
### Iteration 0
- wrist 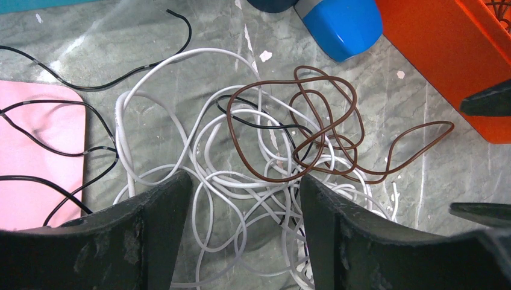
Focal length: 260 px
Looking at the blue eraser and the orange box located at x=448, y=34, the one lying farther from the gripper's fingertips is the orange box.

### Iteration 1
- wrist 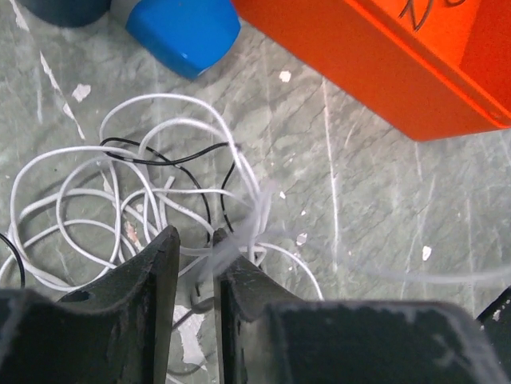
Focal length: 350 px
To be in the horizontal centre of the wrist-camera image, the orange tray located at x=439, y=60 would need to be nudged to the left.
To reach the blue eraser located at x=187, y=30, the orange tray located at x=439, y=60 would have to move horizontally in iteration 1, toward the left.
